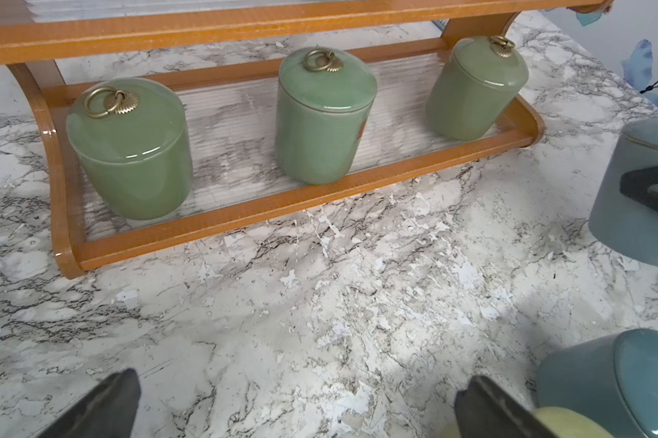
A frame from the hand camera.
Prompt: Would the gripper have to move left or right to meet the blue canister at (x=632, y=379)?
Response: Right

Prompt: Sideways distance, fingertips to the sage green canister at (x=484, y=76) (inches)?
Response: 7 in to the right

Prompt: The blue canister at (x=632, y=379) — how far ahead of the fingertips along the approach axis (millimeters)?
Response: 73 mm

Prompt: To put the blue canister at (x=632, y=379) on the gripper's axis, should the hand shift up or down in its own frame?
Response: Down

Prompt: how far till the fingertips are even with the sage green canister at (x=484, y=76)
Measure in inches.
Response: 10 in

